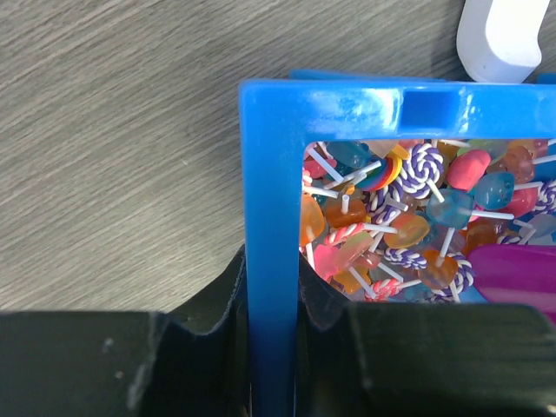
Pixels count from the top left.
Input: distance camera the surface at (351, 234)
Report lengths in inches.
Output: 6.7 inches.
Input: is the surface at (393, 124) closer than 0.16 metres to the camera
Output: Yes
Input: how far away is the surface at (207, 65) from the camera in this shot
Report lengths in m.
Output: The depth is 0.157 metres.
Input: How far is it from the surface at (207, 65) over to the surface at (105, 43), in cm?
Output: Roughly 4.4 centimetres in a straight line.
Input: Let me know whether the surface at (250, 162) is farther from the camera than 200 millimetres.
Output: No
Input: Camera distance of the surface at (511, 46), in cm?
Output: Looks like 15.1 centimetres.
